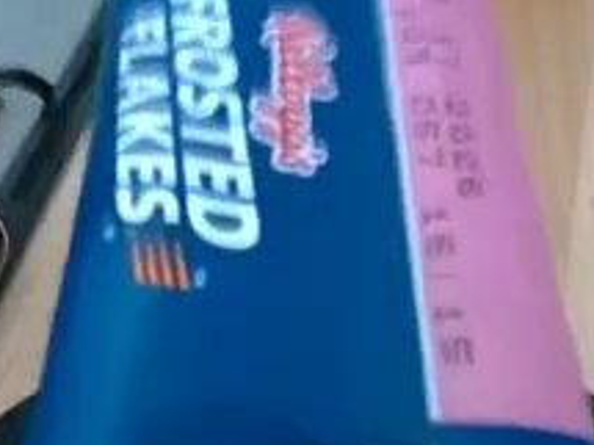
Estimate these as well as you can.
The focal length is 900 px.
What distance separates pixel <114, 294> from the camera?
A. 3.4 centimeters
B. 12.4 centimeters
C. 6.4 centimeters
C. 6.4 centimeters
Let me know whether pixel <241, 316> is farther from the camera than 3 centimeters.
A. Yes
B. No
A. Yes
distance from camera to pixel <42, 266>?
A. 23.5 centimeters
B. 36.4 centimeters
A. 23.5 centimeters
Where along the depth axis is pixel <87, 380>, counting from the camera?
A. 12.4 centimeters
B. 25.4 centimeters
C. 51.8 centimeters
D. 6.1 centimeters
D. 6.1 centimeters
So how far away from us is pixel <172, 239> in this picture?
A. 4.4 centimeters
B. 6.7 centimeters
B. 6.7 centimeters
